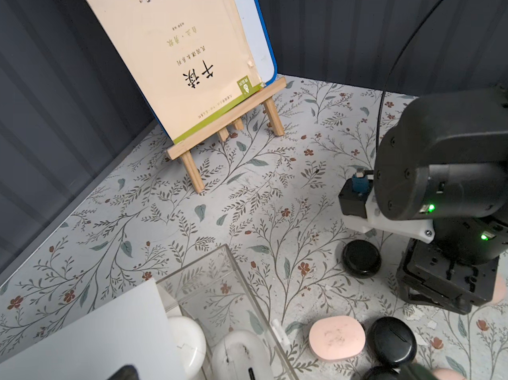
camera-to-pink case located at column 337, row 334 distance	27.8 cm.
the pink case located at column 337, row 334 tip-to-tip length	5.8 cm.
